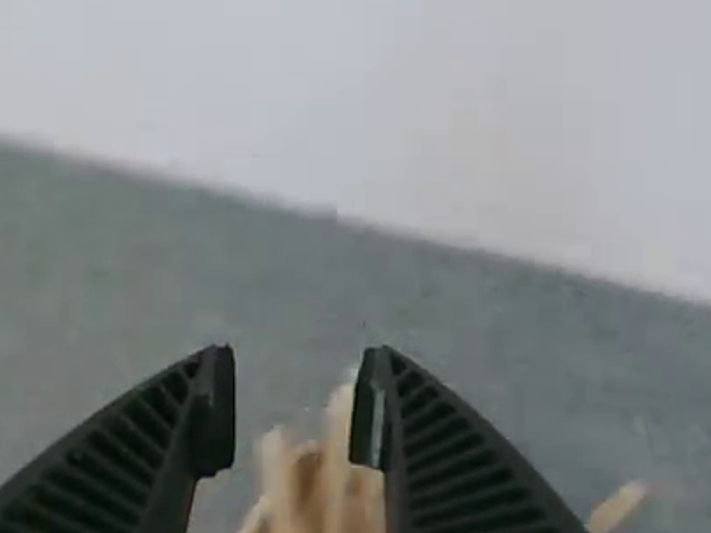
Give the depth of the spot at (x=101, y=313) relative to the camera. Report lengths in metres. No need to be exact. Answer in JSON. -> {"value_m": 0.40}
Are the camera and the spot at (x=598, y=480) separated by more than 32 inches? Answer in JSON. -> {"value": false}
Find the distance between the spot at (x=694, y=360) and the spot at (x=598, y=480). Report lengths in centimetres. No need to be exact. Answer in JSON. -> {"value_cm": 11}
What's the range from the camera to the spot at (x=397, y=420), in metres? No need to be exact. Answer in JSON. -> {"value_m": 0.11}
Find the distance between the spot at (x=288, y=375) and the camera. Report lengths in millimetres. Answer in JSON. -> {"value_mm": 401}
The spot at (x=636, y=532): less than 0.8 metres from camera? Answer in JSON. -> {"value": true}
